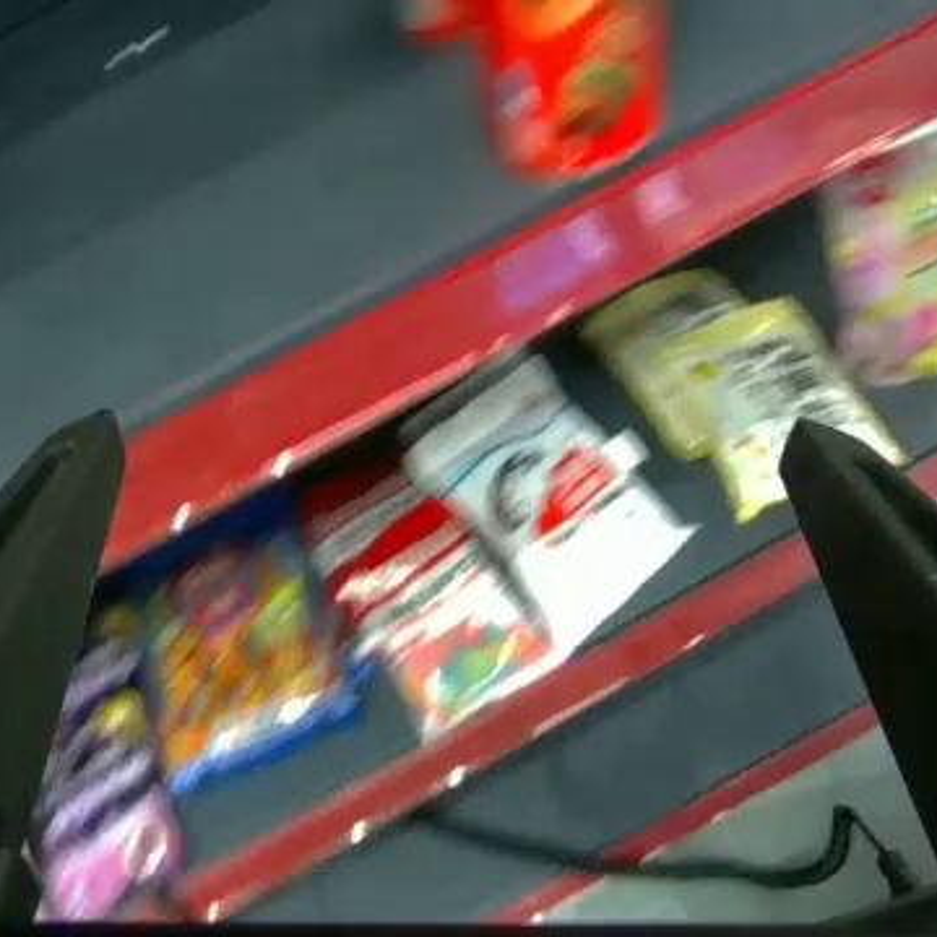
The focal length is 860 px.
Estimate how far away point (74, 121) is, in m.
0.524
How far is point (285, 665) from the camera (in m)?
0.704
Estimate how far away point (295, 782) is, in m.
0.680
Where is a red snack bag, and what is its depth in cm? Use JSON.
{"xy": [433, 615], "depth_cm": 69.1}
